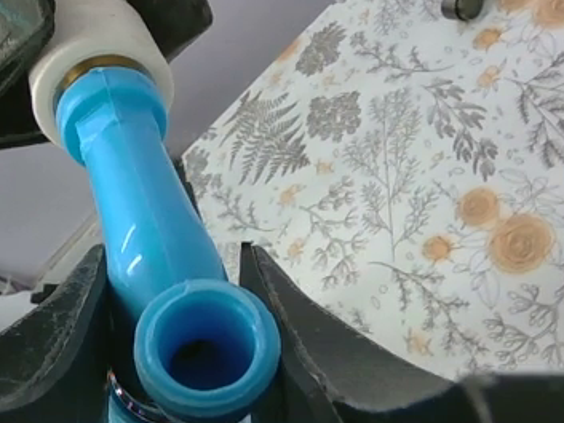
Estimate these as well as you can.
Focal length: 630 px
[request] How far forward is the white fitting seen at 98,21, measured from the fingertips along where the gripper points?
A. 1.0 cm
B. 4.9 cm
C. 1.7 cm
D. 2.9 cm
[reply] B. 4.9 cm
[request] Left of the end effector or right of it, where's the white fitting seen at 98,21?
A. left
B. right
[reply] A. left
